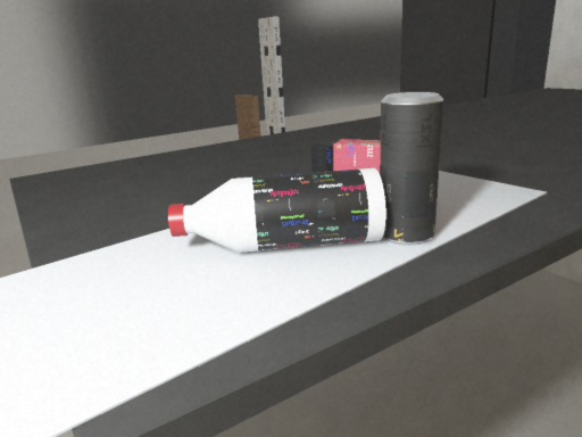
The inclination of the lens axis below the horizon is 21 deg.
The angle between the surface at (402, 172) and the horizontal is 90 deg.
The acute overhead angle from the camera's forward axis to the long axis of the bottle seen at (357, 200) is 86 deg.
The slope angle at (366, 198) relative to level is 61 deg.
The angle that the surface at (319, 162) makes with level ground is 90 deg.
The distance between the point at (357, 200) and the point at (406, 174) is 5 centimetres.
